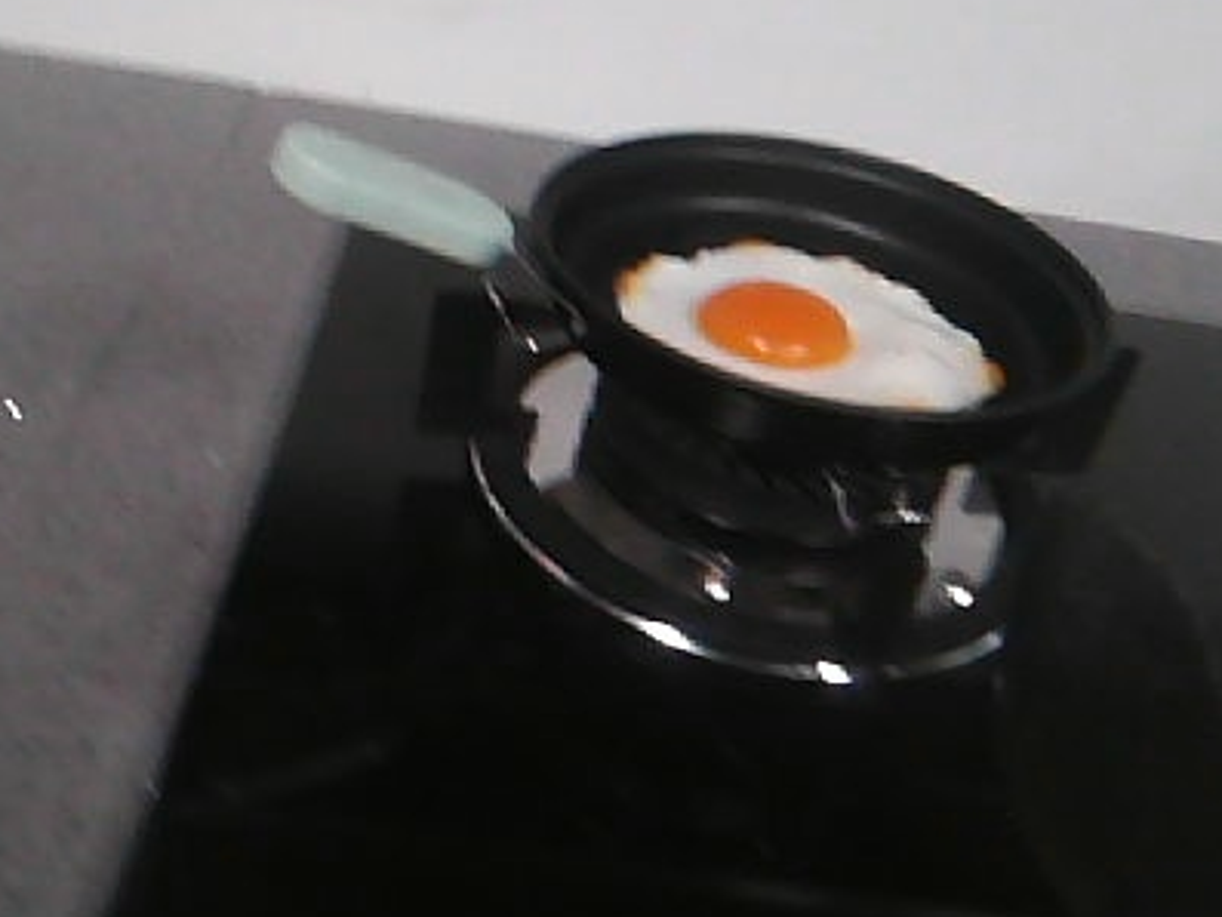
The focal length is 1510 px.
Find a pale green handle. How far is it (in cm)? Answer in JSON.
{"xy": [395, 195], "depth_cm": 37.4}
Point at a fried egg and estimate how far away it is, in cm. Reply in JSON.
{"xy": [804, 327], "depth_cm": 41.5}
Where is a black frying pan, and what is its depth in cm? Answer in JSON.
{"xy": [761, 186], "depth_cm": 50.8}
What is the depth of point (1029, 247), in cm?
47.9
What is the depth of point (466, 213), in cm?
38.3
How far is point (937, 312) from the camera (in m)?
0.48
